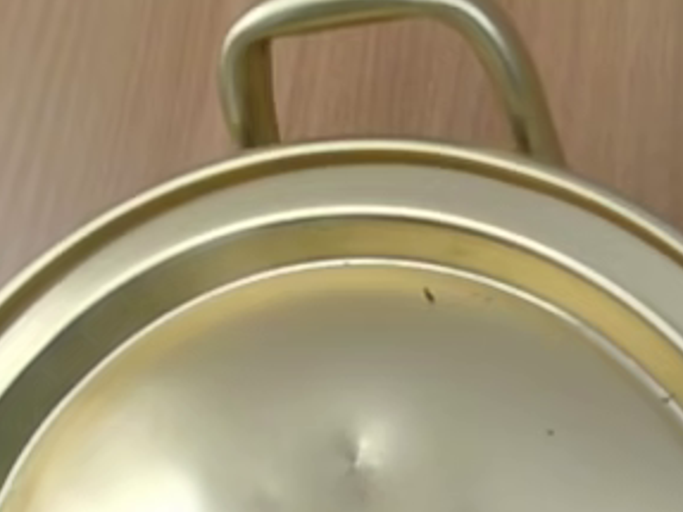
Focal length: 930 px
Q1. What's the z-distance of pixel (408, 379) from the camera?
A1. roughly 14.3cm

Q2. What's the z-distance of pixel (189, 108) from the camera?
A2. roughly 26.6cm

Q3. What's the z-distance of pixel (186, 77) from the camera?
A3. roughly 27.0cm

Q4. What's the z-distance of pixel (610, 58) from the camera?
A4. roughly 22.5cm

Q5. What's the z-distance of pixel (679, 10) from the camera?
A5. roughly 22.2cm

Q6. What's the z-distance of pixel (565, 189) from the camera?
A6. roughly 13.9cm

